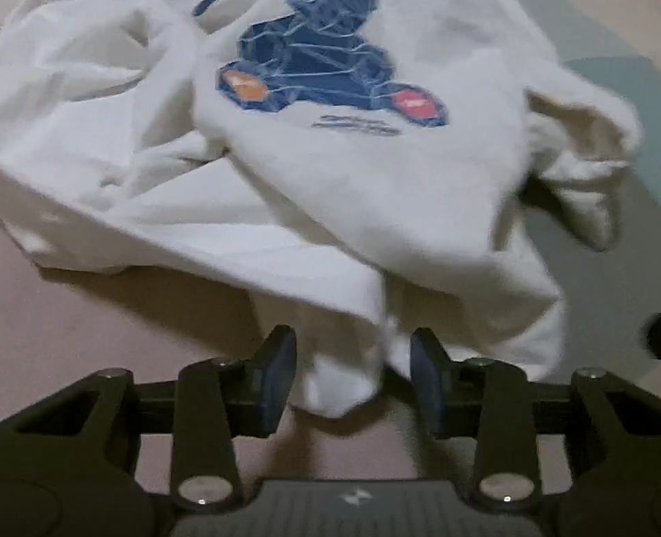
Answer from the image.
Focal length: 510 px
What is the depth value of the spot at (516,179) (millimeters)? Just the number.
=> 176
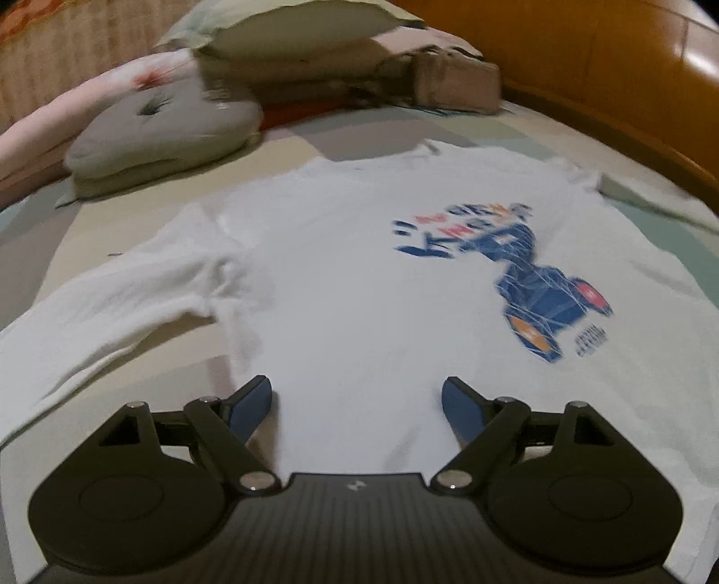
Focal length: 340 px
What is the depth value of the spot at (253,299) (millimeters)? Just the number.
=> 201
